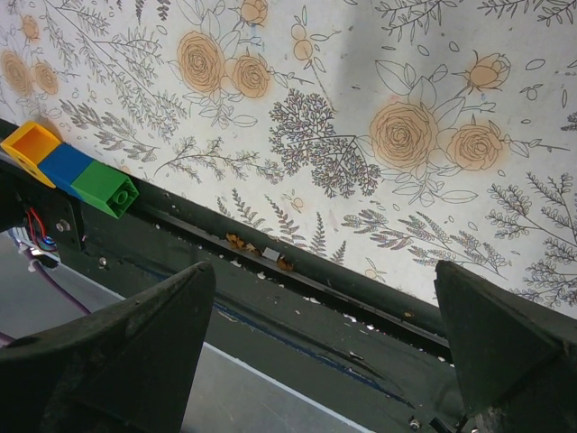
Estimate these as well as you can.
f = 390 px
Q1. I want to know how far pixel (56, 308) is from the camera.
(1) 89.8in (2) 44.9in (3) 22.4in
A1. 3

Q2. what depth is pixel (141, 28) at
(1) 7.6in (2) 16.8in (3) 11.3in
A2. 3

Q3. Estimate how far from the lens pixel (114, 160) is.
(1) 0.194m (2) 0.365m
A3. 2

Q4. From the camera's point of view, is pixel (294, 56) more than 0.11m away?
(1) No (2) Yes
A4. 2

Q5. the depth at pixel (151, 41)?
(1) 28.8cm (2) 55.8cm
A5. 1

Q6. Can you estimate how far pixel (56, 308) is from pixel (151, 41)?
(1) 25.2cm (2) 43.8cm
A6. 2

